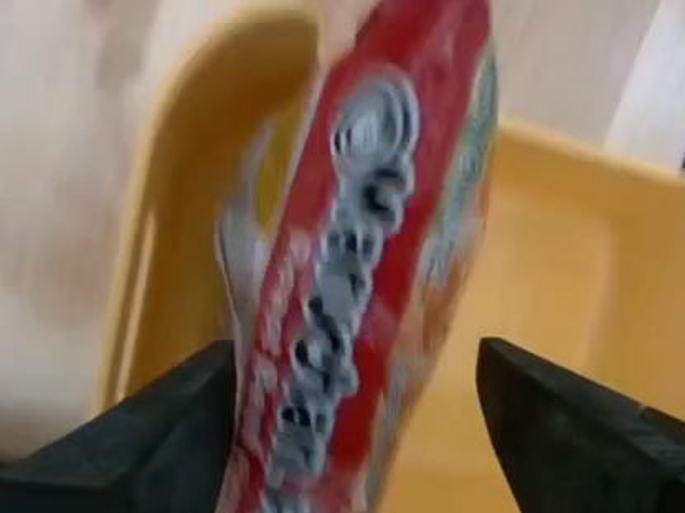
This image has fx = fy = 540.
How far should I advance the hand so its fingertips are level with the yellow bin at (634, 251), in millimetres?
Approximately 99 millimetres.
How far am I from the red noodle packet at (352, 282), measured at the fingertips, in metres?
Approximately 0.038 metres.
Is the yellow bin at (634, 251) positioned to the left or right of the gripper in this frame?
Right.
